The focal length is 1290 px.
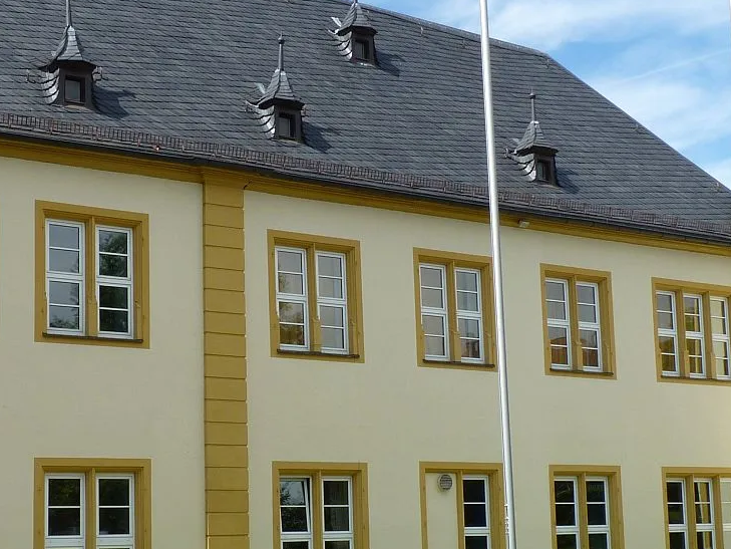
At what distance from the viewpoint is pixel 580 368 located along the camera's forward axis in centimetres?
2243

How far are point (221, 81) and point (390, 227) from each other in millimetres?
3628

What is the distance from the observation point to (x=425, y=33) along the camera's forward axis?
27.0m

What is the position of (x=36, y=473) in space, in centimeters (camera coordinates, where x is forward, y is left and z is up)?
(1626, 424, -255)

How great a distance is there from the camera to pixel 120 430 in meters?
17.1

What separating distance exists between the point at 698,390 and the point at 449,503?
241 inches

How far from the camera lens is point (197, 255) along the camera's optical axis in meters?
18.4

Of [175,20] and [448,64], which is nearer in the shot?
[175,20]

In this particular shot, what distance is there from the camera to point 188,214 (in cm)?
1847

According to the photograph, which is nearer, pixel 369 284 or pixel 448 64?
pixel 369 284

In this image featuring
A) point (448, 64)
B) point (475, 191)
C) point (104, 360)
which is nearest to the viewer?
point (104, 360)

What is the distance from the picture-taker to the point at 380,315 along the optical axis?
20106 millimetres

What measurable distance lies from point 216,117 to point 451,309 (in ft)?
16.1

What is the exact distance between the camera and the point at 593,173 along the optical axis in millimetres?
24748

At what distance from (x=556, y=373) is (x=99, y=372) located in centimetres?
839

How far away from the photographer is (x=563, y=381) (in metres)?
22.1

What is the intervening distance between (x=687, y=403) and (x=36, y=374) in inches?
490

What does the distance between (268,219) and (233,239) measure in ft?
2.63

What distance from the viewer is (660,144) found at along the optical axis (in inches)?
1096

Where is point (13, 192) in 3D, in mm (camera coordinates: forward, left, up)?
(16897, 4649, 1096)

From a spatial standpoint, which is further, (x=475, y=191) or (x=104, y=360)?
(x=475, y=191)

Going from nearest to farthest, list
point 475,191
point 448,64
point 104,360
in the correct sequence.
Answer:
point 104,360
point 475,191
point 448,64

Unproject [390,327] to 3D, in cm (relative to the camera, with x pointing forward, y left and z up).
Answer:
(2015, -38, -83)
